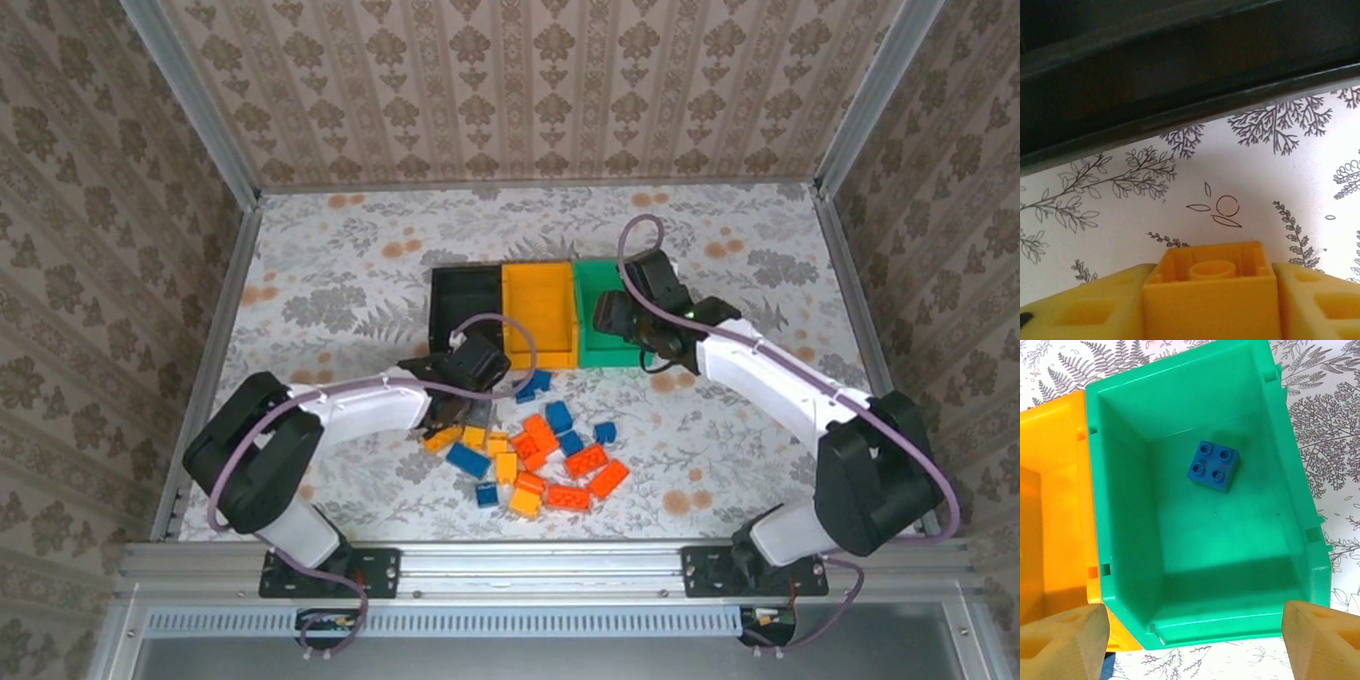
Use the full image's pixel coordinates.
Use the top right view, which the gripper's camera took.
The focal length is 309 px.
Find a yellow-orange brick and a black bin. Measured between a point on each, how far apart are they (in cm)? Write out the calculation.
Yellow-orange brick: at (1211, 290), depth ≈ 7.6 cm
Black bin: at (1159, 76), depth ≈ 6.4 cm
Gap in the image plane ≈ 5.0 cm
Depth gap = 7.6 − 6.4 = 1.2 cm
Total distance = √(gap in the image plane² + depth gap²) = √(5.0² + 1.2²) = 5.1 cm
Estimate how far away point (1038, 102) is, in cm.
6.3
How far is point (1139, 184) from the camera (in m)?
0.105
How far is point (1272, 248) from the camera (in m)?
0.101
